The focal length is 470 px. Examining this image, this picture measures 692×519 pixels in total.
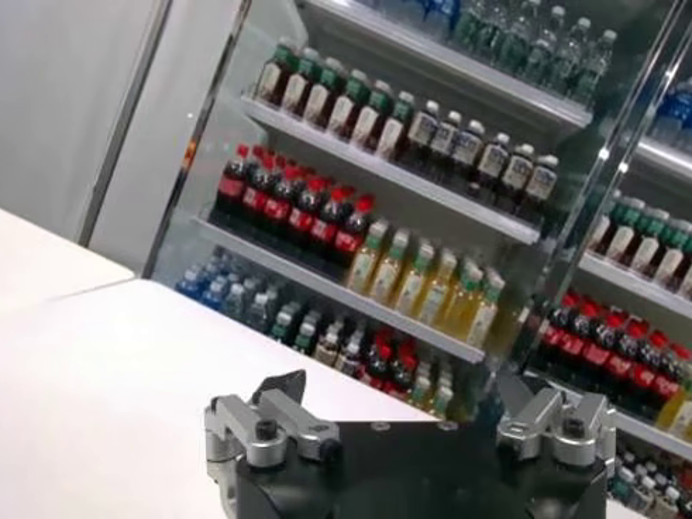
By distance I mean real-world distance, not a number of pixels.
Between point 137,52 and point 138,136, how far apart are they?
0.327 metres

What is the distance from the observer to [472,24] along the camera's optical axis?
1.260 m

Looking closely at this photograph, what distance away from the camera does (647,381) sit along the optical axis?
3.988 ft

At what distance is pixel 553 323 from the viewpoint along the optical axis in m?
1.246

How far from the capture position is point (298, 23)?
154.7 centimetres

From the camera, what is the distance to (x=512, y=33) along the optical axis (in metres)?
1.237

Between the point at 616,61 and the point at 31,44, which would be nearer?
the point at 616,61

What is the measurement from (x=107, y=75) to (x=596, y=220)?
1968 millimetres

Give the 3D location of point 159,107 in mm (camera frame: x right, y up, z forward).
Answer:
(-770, 628, 1989)

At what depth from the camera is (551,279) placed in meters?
1.126

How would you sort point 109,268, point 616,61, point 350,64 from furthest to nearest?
point 350,64 > point 616,61 > point 109,268

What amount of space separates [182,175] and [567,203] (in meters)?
0.991

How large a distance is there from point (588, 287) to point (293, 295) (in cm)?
96.8

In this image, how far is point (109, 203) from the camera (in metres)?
2.069

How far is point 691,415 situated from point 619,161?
740mm

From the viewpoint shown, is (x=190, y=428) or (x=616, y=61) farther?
(x=616, y=61)

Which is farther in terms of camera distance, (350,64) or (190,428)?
(350,64)

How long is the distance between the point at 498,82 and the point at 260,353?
1056 millimetres

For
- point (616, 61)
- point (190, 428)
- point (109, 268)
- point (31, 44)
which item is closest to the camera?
point (190, 428)

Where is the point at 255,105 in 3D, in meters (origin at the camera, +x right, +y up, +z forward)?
(-0.248, 0.428, 1.316)

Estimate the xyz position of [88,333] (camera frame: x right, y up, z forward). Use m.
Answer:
(-0.233, -0.067, 0.433)

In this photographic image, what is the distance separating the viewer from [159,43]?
196.2cm

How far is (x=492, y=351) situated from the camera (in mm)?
1209
